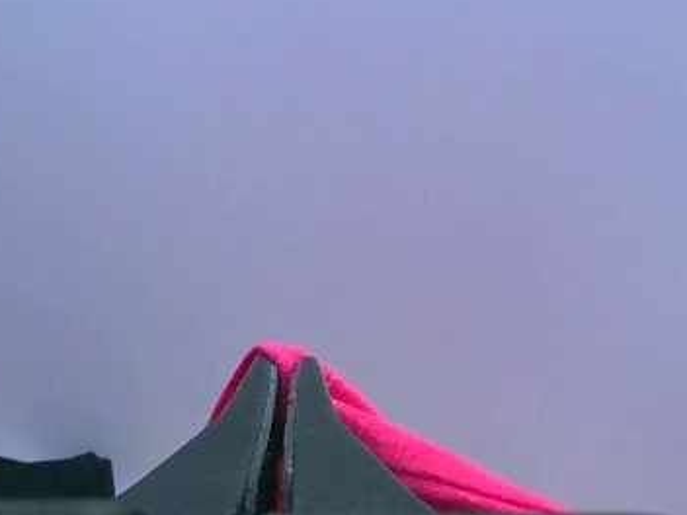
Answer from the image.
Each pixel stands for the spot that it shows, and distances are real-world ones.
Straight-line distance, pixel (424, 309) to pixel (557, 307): 138 mm.
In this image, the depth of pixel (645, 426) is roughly 877 mm.
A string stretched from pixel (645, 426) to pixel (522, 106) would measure 423 mm.
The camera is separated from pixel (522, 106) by 686 mm.
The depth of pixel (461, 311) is 784 mm.
